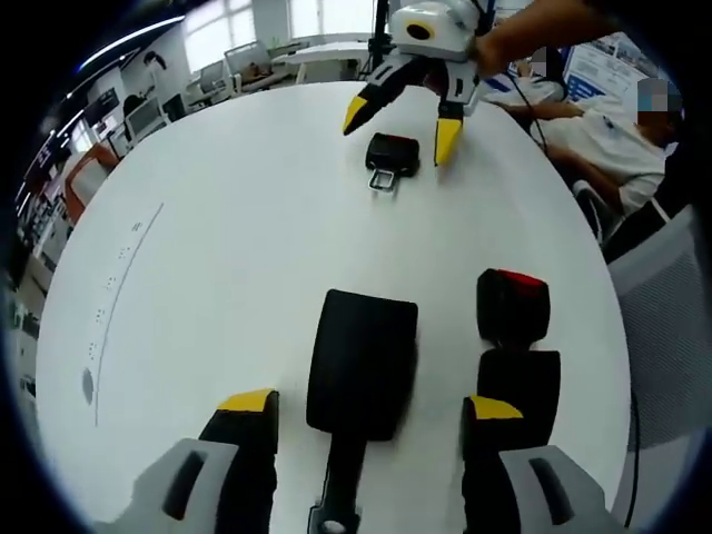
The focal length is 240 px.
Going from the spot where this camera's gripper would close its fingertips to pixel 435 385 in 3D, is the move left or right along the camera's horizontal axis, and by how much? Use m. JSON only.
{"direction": "right", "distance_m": 0.036}

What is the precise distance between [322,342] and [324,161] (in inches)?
7.76

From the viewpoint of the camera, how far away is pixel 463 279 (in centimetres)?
16.0

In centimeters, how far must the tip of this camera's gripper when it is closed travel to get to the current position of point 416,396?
2.6

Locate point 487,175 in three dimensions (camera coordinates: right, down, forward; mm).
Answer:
(141, -132, 228)

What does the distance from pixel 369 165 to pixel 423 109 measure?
0.241m

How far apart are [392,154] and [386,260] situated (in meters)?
0.115

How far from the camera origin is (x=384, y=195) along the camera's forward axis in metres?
0.197

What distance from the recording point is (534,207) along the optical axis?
0.689ft

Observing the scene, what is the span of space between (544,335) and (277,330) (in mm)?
174

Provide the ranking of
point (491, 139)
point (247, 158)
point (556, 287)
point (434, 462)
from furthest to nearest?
point (491, 139)
point (247, 158)
point (556, 287)
point (434, 462)

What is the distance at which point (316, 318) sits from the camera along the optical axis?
14.3 centimetres

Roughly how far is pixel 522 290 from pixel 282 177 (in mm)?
230

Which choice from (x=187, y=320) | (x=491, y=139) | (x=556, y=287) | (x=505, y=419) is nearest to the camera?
(x=505, y=419)

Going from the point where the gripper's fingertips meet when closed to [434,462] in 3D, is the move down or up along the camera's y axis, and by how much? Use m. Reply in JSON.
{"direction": "down", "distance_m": 0.041}

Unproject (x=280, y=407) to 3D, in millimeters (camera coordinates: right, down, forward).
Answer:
(-49, 68, 116)

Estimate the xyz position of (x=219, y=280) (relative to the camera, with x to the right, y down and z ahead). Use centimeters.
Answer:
(-11.0, -0.5, 15.2)

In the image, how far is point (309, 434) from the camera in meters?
0.110

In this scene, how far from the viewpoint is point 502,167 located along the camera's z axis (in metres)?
0.243

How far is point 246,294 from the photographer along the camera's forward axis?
149 millimetres

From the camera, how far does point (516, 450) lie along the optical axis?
0.182 feet

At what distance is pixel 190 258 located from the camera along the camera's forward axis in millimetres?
161

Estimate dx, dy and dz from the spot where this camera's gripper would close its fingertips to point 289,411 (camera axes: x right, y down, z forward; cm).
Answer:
(-4.7, 1.1, 0.0)

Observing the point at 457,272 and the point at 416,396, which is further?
the point at 457,272

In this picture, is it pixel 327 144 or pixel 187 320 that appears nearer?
pixel 187 320

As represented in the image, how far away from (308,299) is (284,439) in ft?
0.291

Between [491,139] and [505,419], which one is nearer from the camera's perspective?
[505,419]
